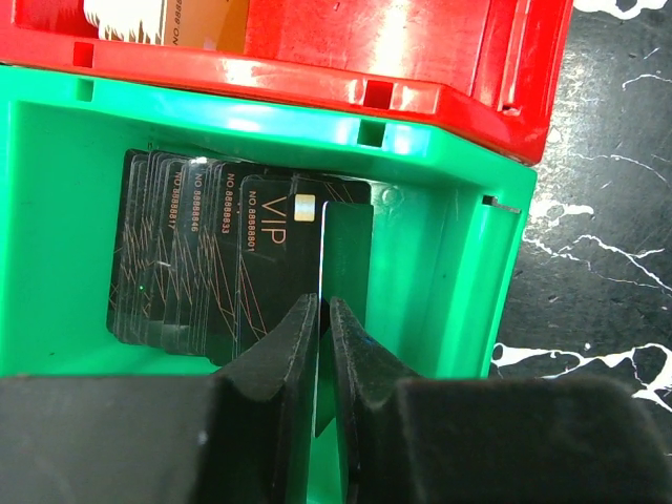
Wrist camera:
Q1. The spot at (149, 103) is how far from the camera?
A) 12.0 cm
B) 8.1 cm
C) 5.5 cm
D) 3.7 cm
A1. A

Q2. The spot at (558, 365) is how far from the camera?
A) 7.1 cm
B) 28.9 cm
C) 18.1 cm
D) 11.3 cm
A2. C

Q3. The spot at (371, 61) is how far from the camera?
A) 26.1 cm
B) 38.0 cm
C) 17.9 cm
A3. C

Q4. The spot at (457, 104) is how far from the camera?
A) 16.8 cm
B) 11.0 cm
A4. B

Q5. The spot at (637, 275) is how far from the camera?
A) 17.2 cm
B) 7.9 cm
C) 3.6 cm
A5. A

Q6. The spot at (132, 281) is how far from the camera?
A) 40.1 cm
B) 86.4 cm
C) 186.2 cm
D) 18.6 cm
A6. D

